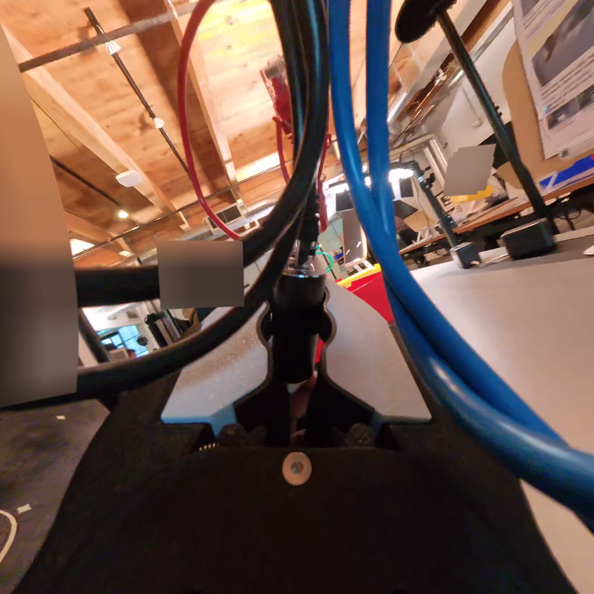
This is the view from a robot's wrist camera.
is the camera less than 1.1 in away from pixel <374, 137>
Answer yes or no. no
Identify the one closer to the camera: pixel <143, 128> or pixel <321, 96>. pixel <321, 96>
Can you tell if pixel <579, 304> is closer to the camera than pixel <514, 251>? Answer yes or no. yes
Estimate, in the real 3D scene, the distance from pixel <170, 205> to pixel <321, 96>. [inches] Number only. 201.2
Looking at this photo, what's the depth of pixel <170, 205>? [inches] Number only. 172.9
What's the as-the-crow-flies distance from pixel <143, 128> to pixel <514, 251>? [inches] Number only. 154.2
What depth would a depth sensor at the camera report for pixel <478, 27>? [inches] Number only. 144.0
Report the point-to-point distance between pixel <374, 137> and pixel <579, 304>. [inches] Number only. 14.6
